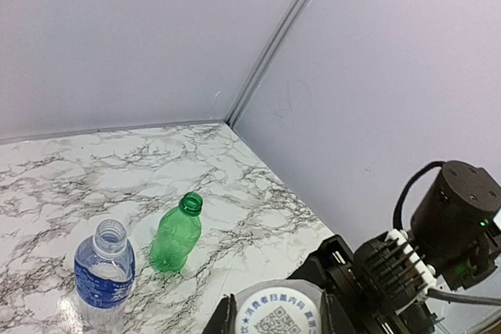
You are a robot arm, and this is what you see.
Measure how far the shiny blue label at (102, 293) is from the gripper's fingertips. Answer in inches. 8.7
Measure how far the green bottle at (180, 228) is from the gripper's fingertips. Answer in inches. 11.9
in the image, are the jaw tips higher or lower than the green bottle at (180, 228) lower
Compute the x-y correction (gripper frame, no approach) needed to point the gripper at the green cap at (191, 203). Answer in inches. left: 4.4; down: 4.4
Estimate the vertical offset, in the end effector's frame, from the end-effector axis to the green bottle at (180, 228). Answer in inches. down: 5.7
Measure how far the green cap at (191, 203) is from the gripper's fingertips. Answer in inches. 11.4
